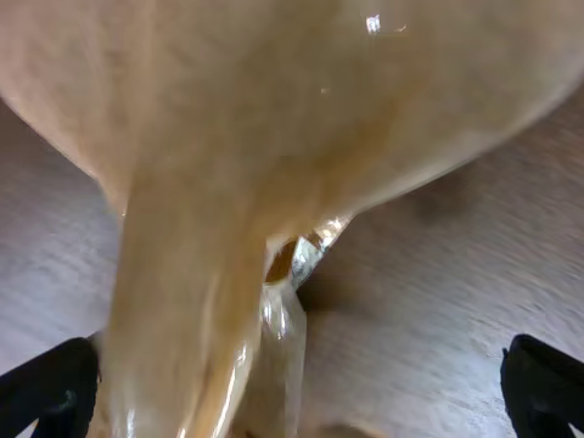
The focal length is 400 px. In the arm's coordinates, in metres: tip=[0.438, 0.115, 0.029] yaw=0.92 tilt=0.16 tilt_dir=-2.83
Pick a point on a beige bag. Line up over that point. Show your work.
Beige bag: pixel (253, 114)
Going straight down, the gripper lands at: (323, 284)
Error right in the picture ≈ -0.019 m
Error up in the picture ≈ 0.053 m
Picture right, in the arm's axes = (cos(yaw), sin(yaw)) = (cos(0.92), sin(0.92)) = (0.606, 0.796)
Picture up, in the arm's axes = (-sin(yaw), cos(yaw)) = (-0.796, 0.606)
Move = error right × picture right + error up × picture up = -0.019 × (0.606, 0.796) + 0.053 × (-0.796, 0.606) = (-0.054, 0.017) m
Goal = tip + move = (0.438, 0.115) + (-0.054, 0.017) = (0.384, 0.132) m
Distance to move = √((-0.054)² + 0.017²) = 0.057 m
Lined up before the move (within 0.02 m)? 0.057 ≥ 0.02, so no
